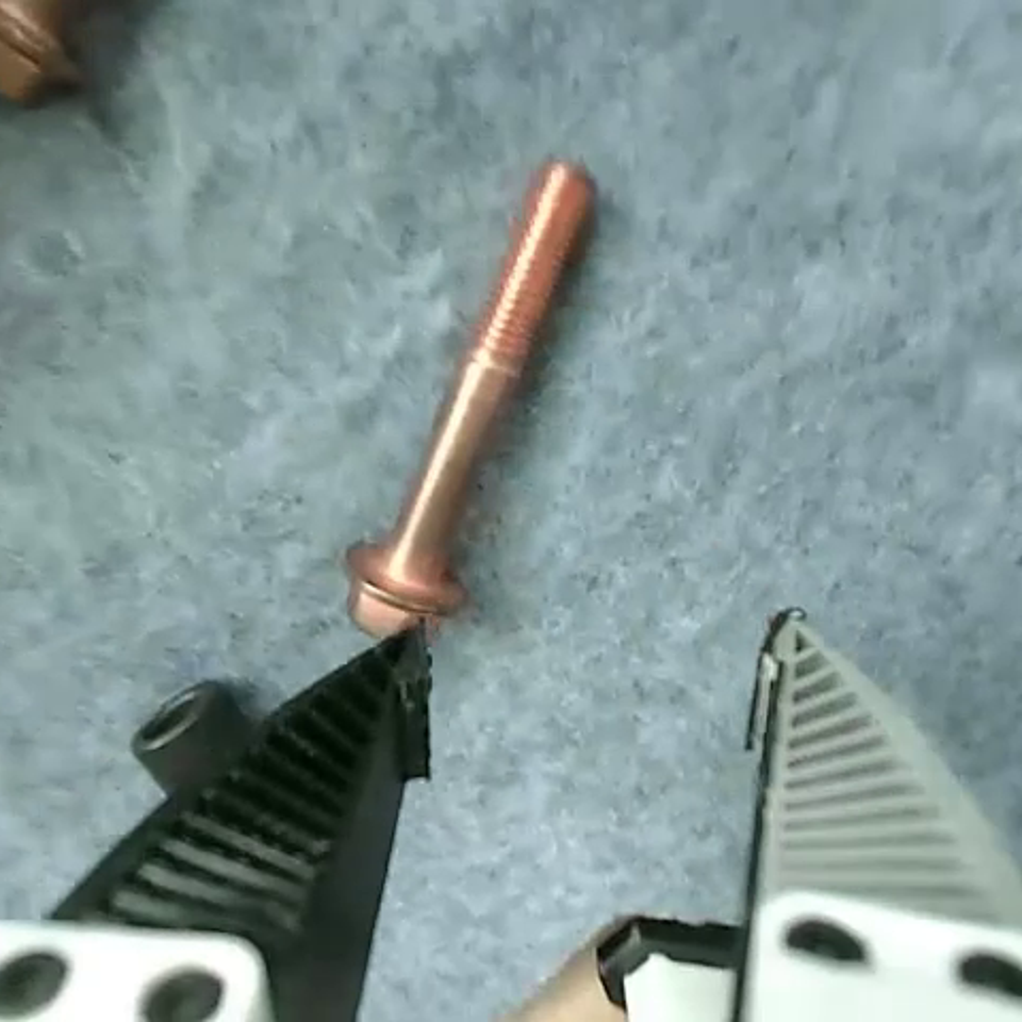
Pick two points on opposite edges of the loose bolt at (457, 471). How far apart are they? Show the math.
True size ≈ 7.1 cm
Opposite edges: (375, 636), (593, 200)
Size in the image = √((593 - 375)² + (636 - 200)²) = 487 px
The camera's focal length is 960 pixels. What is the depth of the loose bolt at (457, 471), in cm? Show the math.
Depth = focal length · true size / size in the image = 960 · 7.1 / 487 = 14.0 cm
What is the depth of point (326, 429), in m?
0.151
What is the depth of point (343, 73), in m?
0.133
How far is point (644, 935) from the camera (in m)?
0.182
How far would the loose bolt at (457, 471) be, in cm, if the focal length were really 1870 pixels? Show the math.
Depth = focal length · true size / size in the image = 1870 · 7.1 / 487 = 27.3 cm
